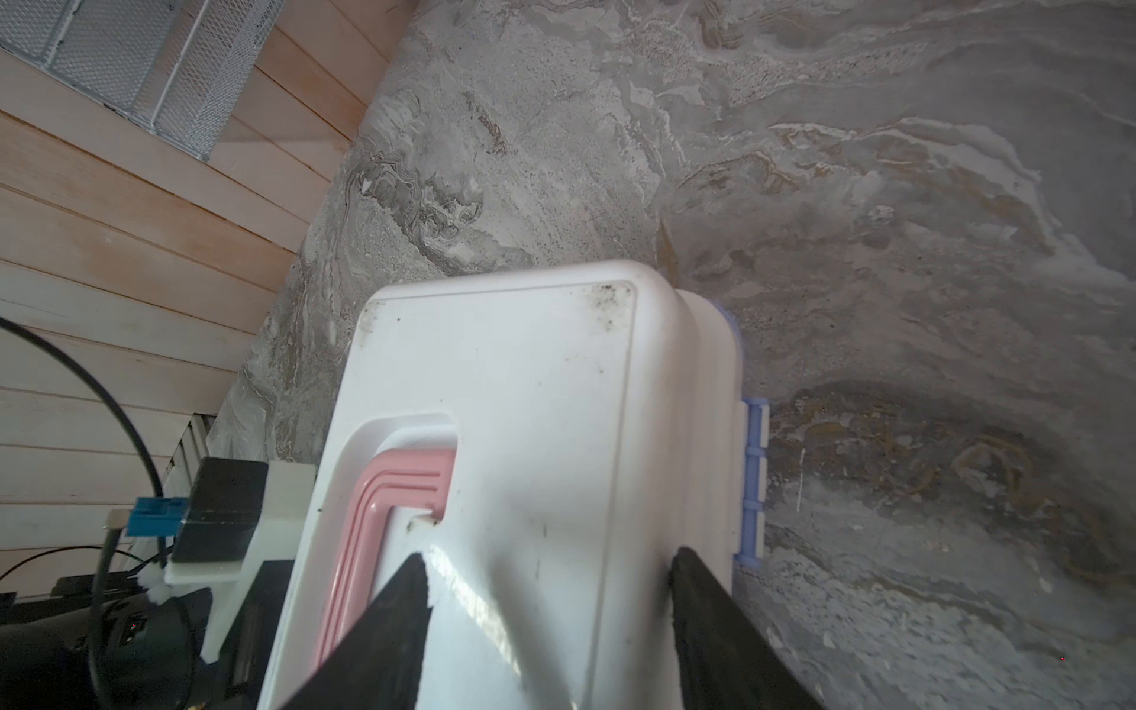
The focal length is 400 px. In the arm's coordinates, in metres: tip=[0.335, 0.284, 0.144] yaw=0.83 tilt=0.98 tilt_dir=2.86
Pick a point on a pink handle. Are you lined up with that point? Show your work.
Pink handle: at (366, 534)
Going straight down, the gripper lands at: (536, 574)
Gap right in the image ≈ -0.073 m
Gap up in the image ≈ 0.008 m
Image right, in the arm's axes = (cos(yaw), sin(yaw)) = (cos(0.83), sin(0.83)) = (0.675, 0.738)
Image up, in the arm's axes = (-sin(yaw), cos(yaw)) = (-0.738, 0.675)
Move = gap right · image right + gap up · image up = -0.073 · (0.675, 0.738) + 0.008 · (-0.738, 0.675) = (-0.055, -0.048) m
New position = tip + move = (0.335, 0.284) + (-0.055, -0.048) = (0.280, 0.236) m
Distance to move = √((-0.055)² + (-0.048)²) = 0.073 m
Lined up (within 0.02 m)? 0.073 ≥ 0.02, so no
